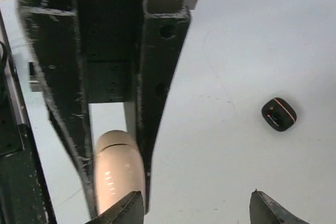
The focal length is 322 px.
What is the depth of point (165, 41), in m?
0.147
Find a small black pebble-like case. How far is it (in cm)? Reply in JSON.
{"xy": [279, 114], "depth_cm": 50.5}
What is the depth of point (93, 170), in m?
0.174
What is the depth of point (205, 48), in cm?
55.1
